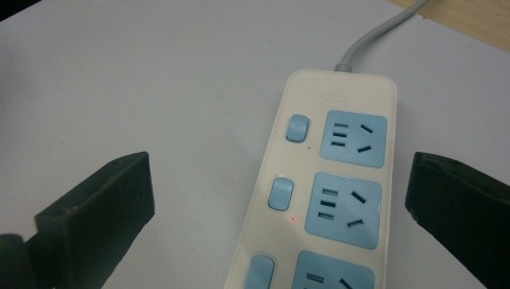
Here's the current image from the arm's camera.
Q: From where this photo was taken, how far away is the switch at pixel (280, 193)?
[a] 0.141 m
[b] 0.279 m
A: a
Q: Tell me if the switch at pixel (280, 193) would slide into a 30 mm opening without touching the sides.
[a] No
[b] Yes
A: b
